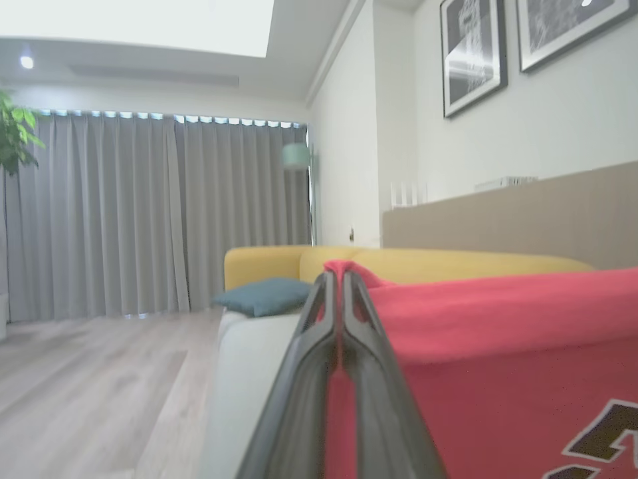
| nearest pick (the beige partition @ (576, 213), the teal cushion @ (266, 296)) | beige partition |
| the beige partition @ (576, 213) to the teal cushion @ (266, 296) dist (cm) | 137 |
| the surface at (139, 80) depth estimate (cm) | 348 |
